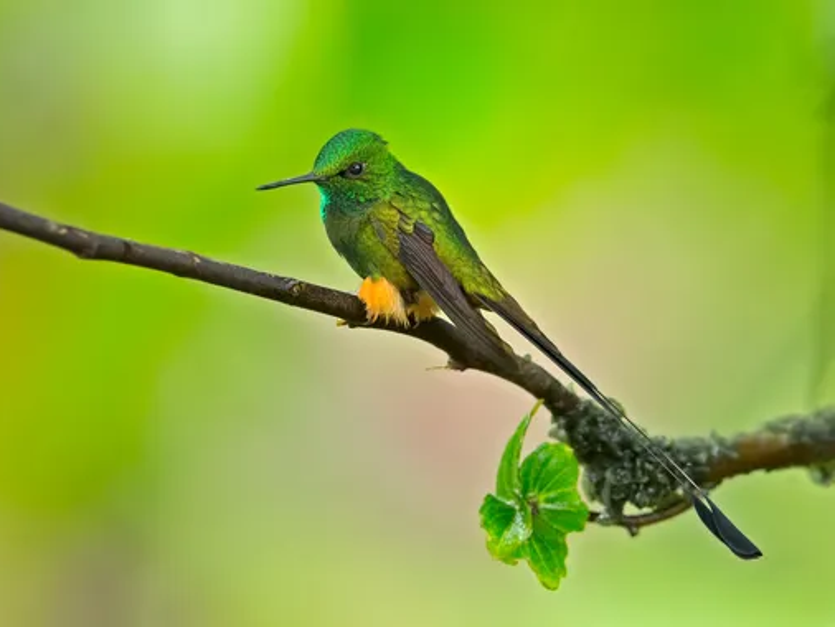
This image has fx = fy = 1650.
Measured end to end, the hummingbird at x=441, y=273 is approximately 5 inches.
